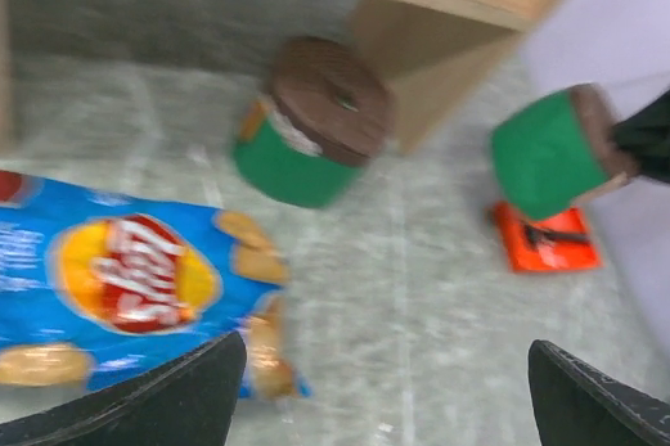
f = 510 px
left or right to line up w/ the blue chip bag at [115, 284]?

left

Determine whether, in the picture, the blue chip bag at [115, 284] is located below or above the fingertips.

above

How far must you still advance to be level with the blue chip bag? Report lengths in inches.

4.5

